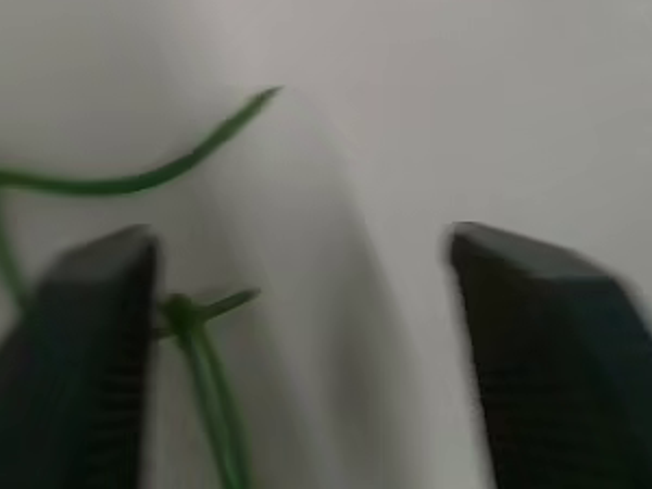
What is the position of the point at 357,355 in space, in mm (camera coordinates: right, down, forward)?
(5, 17, 132)

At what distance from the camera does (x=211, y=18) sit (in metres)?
0.133

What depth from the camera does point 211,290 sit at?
0.120m

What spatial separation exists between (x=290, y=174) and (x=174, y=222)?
0.075 ft

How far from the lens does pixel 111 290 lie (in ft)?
0.244

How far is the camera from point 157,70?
12.5 centimetres

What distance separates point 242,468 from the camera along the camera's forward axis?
0.114 m

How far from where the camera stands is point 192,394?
114 mm

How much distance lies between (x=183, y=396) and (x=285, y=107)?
0.165 feet

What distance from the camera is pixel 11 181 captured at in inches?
4.21

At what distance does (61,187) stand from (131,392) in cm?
4.1

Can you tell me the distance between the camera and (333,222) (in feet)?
0.449

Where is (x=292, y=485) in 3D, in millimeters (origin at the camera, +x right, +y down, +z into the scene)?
(-5, 33, 118)

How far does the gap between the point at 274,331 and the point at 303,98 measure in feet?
0.130

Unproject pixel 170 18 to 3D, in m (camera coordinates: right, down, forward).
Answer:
(-0.024, -0.035, 0.129)

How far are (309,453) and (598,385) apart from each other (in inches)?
2.35

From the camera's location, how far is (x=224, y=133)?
129mm
